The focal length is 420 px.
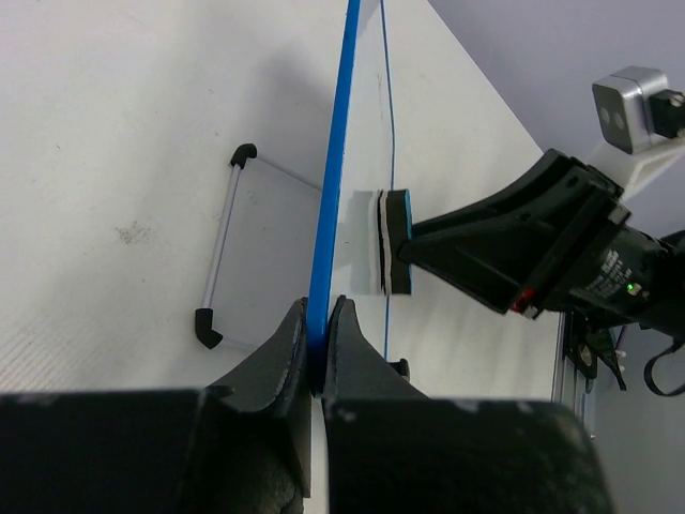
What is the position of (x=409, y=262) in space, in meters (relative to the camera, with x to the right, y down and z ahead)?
(0.047, 0.001, 0.288)

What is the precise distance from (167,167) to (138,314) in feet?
0.339

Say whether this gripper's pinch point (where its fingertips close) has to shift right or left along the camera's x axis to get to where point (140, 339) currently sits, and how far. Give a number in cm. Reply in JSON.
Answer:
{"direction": "left", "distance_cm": 10.9}

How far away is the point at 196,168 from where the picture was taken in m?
0.298

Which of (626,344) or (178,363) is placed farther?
(626,344)

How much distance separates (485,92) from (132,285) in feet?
2.029

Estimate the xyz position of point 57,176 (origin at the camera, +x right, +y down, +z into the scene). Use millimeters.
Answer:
(-163, -49, 240)

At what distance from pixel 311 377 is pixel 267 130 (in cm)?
29.3

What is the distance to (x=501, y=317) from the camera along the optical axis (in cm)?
47.9

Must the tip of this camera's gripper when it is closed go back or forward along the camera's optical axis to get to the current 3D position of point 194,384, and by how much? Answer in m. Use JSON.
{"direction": "forward", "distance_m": 0.100}

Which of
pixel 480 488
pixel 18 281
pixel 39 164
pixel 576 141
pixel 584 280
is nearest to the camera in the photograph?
pixel 480 488

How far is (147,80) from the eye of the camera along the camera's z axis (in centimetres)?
29.7

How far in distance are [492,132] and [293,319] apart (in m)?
0.607

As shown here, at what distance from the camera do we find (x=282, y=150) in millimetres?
355

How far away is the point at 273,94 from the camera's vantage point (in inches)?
14.60

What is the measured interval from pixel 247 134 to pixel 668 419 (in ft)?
2.615

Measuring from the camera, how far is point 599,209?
24.0 cm

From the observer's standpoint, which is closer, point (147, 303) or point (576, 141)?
point (147, 303)

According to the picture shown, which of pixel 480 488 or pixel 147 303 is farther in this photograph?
pixel 147 303

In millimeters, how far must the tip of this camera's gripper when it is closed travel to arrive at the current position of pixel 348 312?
23

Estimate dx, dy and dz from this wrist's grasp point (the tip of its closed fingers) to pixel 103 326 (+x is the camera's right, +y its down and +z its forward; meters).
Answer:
(-0.125, 0.018, 0.080)

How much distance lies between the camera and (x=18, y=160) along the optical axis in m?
0.231

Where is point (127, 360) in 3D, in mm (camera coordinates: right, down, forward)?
(-118, 55, 232)

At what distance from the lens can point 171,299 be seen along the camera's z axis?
258 mm

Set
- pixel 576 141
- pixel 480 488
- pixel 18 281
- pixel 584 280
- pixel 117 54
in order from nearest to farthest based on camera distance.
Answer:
1. pixel 480 488
2. pixel 18 281
3. pixel 584 280
4. pixel 117 54
5. pixel 576 141

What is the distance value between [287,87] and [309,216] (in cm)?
13.0

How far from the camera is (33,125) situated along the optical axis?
241mm
